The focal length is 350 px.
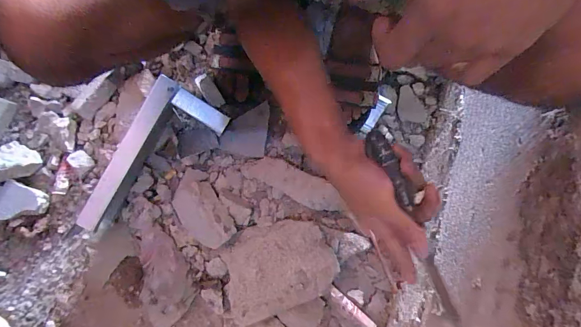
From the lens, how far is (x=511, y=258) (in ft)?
1.181

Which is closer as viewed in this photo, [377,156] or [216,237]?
[377,156]

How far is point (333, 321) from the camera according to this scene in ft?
2.092

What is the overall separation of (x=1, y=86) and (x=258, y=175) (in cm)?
55.5

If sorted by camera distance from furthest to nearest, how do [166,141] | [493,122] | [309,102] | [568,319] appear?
[166,141] → [493,122] → [309,102] → [568,319]

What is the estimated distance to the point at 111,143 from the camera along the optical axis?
2.142 feet

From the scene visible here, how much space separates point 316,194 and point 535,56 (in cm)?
38.4

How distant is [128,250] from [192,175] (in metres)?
0.190

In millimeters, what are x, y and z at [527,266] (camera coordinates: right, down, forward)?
(216, 94, 334)

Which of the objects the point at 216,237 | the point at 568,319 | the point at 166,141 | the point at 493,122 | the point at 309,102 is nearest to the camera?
the point at 568,319

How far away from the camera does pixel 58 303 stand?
0.651 metres

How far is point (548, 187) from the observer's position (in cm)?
33.1

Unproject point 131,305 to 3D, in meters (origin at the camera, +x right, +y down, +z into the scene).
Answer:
(-0.299, 0.265, 0.644)

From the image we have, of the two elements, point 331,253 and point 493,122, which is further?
point 331,253

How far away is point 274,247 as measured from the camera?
0.610 metres

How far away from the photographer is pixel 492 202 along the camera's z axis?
0.417 m

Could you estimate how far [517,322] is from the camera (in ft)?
1.071

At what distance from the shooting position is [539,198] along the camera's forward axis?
0.340 metres

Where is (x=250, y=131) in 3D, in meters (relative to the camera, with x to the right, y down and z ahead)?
(-0.077, -0.061, 0.656)

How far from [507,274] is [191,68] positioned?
1.996ft

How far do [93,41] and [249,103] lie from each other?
31.5 centimetres

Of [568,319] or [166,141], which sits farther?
[166,141]

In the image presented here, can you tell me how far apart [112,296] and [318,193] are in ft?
1.427
